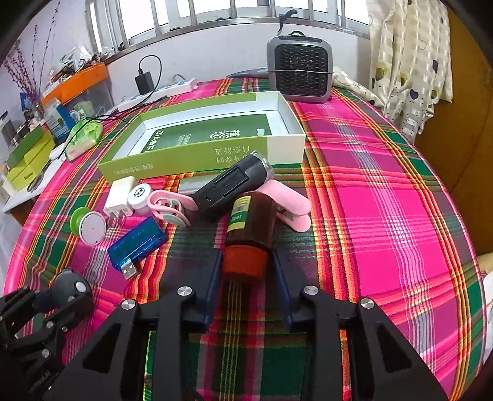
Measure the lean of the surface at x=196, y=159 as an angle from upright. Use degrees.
0

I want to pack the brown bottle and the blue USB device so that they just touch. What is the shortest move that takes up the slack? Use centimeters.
5.4

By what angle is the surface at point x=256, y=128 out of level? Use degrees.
1

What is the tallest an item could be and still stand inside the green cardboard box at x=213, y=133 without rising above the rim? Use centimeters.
3.3

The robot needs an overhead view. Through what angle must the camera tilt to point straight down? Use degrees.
41

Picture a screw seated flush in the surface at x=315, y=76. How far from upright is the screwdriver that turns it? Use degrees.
86

